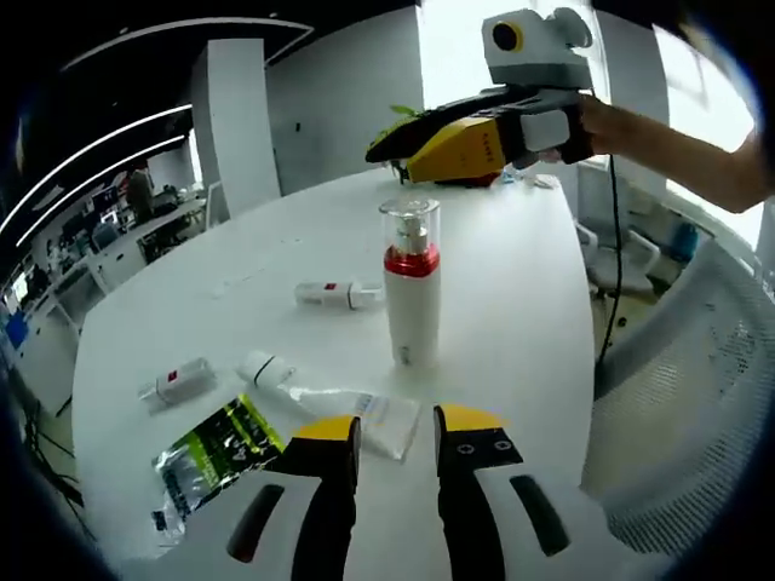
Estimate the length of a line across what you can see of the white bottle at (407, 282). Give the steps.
True size: about 4.2 cm
Edge pixels: (385, 283), (440, 282)
Apparent size = sqrt((440 - 385)^2 + (283 - 282)^2) = 55 px
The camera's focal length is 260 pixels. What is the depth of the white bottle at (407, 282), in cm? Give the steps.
Depth = focal length * true size / apparent size = 260 * 4.2 / 55 = 19.9 cm
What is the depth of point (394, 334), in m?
0.233
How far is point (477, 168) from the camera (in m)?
0.106
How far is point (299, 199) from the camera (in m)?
1.010
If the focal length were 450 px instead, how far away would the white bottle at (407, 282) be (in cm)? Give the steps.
Depth = focal length * true size / apparent size = 450 * 4.2 / 55 = 34.4 cm
